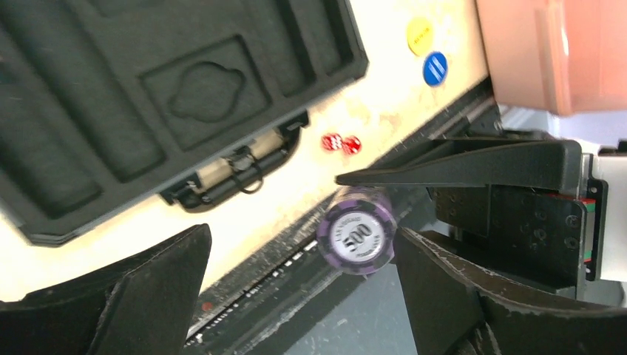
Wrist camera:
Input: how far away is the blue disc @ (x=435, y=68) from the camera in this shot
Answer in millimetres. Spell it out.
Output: four hundred sixty-three millimetres
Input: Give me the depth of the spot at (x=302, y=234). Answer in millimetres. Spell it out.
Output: four hundred nine millimetres
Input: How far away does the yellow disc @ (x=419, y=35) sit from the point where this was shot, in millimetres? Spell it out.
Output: four hundred thirty-six millimetres
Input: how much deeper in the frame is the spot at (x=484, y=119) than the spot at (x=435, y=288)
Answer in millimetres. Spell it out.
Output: four hundred forty-two millimetres
